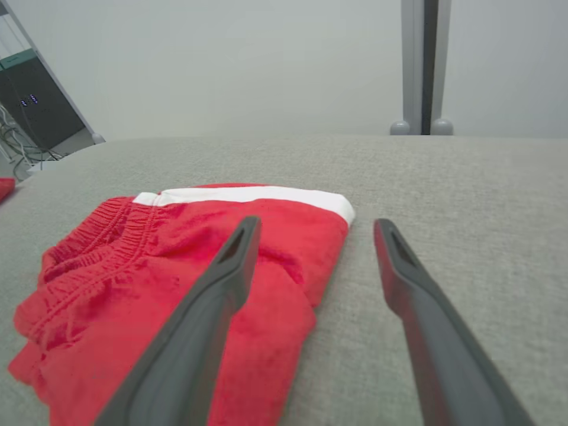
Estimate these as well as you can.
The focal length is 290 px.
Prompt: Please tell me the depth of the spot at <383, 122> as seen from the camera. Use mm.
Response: 572 mm

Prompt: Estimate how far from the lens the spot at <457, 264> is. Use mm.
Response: 151 mm

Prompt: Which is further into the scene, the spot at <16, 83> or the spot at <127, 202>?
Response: The spot at <16, 83>

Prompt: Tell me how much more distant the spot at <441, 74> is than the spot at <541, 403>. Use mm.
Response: 377 mm

